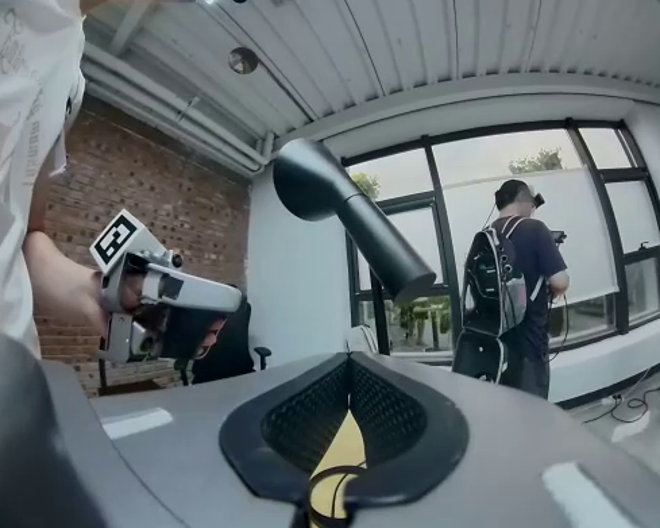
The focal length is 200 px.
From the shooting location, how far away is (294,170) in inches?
10.83

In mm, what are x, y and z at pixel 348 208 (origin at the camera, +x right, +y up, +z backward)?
(21, 62, -220)

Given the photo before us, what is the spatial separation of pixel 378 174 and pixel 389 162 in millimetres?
179

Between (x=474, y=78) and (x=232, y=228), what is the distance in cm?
288.0

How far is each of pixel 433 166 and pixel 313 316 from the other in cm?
181.8

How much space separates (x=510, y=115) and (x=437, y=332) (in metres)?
2.27

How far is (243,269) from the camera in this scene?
2241 mm

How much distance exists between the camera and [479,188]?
4.966 feet

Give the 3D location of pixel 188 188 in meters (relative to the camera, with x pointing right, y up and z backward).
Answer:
(-1.375, 0.703, -1.691)

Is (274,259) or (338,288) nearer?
(338,288)

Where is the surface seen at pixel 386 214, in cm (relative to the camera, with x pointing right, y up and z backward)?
(54.8, 48.7, -188.6)

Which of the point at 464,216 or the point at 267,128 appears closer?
the point at 464,216

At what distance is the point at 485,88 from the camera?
110.9cm

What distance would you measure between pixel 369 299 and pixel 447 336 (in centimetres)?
78.4

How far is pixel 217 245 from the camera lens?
1.98 m

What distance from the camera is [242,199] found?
90.21 inches

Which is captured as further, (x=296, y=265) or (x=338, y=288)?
(x=296, y=265)

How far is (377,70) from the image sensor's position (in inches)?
51.36

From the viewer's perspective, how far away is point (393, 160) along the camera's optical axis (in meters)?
1.93

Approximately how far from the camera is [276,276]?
6.894 ft

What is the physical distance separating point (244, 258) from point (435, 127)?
2.48 m
